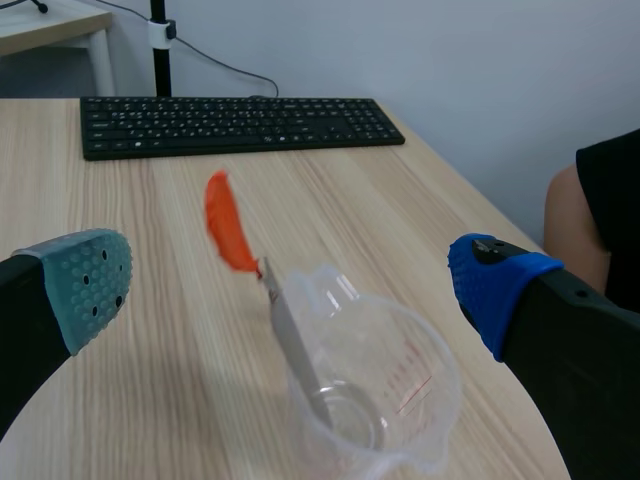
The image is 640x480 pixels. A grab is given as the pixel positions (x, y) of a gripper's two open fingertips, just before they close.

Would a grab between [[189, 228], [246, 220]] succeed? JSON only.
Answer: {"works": true}

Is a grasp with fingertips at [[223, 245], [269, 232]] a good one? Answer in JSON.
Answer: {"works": false, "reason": "finger_hits_object"}

